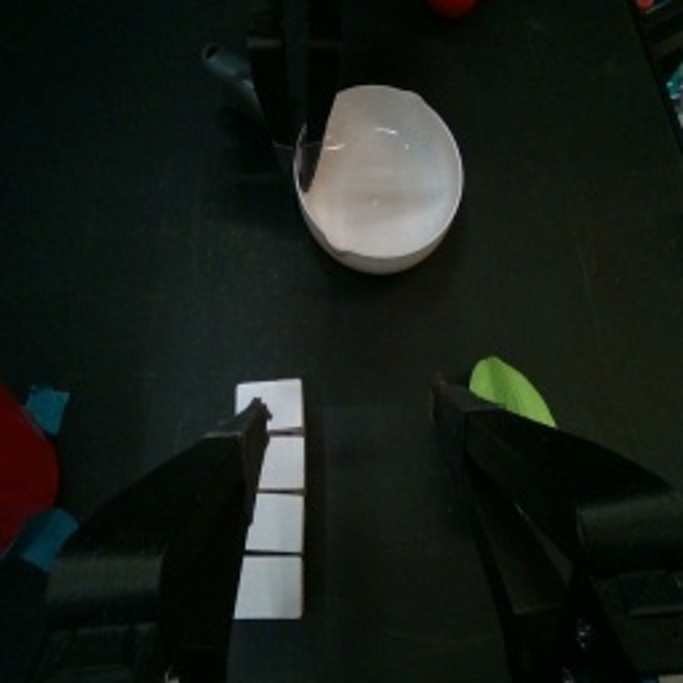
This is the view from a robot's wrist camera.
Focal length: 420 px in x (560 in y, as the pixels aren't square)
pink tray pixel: not in the image
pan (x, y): (x=382, y=177)
